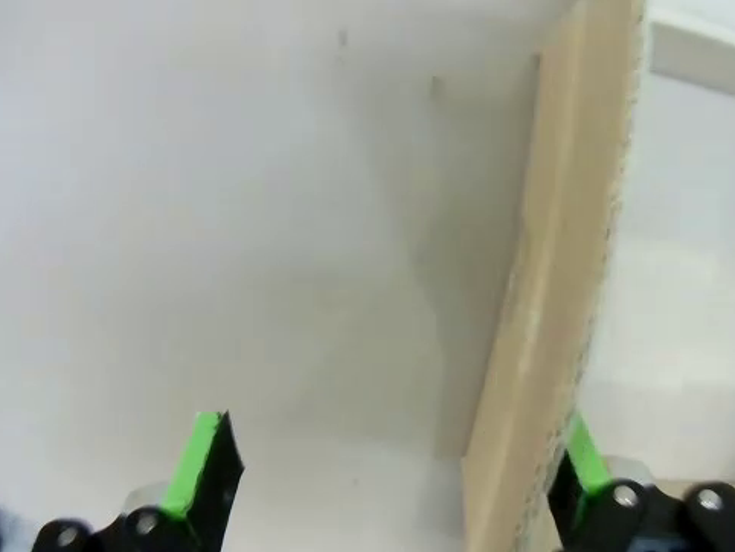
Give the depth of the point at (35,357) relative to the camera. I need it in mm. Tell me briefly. Around 359mm.
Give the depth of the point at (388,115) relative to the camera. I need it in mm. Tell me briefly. Around 291mm.
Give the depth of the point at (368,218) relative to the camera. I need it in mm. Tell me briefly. Around 306mm.
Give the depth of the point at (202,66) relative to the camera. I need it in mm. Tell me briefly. Around 296mm.
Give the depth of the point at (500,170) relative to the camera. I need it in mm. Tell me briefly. Around 290mm.
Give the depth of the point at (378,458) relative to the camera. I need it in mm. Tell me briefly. Around 342mm.
